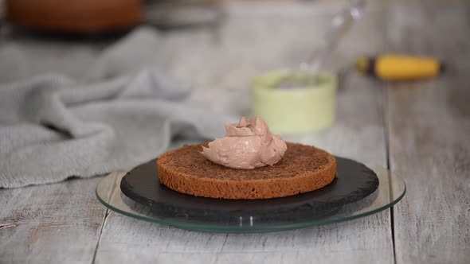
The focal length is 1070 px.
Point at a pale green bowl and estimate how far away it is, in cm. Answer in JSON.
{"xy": [295, 101], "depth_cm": 142.7}
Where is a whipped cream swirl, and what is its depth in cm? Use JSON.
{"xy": [246, 145], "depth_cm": 103.9}
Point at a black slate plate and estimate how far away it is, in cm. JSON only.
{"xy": [259, 209], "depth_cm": 97.7}
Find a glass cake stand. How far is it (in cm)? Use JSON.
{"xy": [242, 215], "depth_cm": 97.1}
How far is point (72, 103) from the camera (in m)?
1.42
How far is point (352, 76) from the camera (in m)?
1.78
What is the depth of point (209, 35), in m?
2.13
